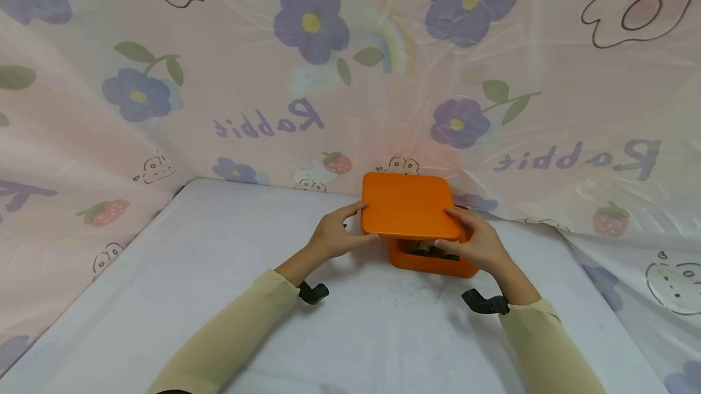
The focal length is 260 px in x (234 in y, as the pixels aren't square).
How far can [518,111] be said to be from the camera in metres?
0.441

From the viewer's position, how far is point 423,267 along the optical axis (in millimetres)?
533

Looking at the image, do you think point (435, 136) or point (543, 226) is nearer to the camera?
point (435, 136)

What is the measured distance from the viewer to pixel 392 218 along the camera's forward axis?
1.797ft

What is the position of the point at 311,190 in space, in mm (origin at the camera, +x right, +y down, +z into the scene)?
(-102, -17, 703)

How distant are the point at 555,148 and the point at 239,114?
628 mm

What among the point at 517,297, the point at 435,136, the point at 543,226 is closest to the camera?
the point at 517,297

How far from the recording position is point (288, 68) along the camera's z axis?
1.432 feet

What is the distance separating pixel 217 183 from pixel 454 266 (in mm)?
642

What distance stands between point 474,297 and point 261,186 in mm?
573

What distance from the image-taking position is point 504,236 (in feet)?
2.132

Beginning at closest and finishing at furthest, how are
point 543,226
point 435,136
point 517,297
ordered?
1. point 517,297
2. point 435,136
3. point 543,226

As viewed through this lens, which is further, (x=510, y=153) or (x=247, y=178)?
(x=247, y=178)

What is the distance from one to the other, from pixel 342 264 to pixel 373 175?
222 millimetres

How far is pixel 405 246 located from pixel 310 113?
1.189 feet

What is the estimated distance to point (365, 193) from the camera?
0.558 m

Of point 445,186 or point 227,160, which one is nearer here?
point 445,186

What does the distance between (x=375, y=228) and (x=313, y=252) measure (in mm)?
181

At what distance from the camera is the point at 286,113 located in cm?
50.2

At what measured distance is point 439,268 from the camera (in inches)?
20.89

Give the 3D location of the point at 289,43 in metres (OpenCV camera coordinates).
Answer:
(-0.093, -0.268, 0.404)

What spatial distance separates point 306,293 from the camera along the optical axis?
16.35 inches

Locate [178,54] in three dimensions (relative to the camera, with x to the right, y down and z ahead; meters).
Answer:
(-0.291, -0.269, 0.437)
